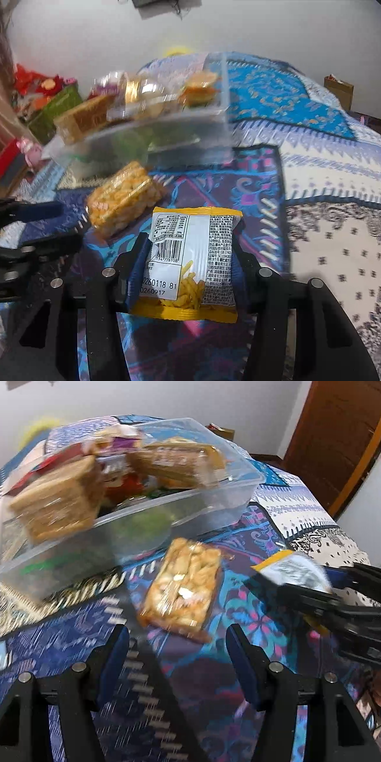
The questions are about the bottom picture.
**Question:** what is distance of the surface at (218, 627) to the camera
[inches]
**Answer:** approx. 6.3 in

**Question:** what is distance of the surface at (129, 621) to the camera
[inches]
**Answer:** approx. 6.1 in

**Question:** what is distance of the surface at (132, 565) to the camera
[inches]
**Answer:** approx. 7.3 in

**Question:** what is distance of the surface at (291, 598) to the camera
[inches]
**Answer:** approx. 5.3 in

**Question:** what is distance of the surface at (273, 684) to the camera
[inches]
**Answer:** approx. 2.6 in

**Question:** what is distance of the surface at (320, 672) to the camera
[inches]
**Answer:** approx. 5.4 in

